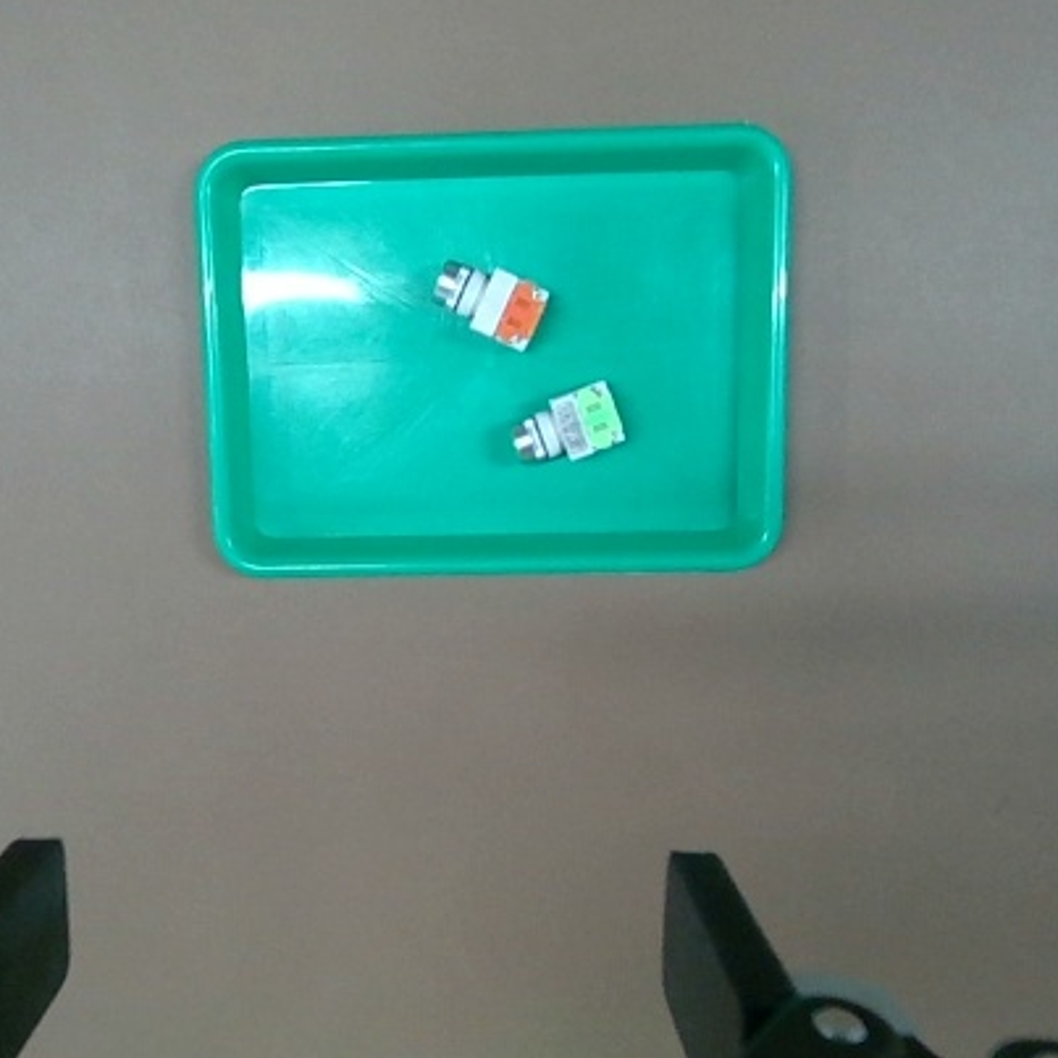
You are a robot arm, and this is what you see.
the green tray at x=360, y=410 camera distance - 623mm.
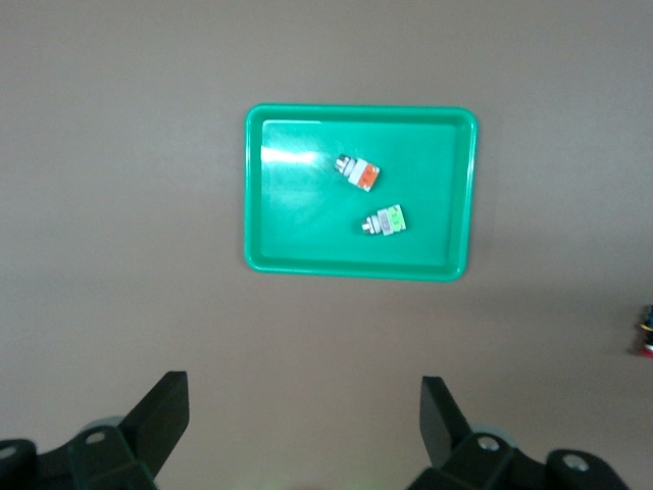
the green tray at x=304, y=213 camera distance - 623mm.
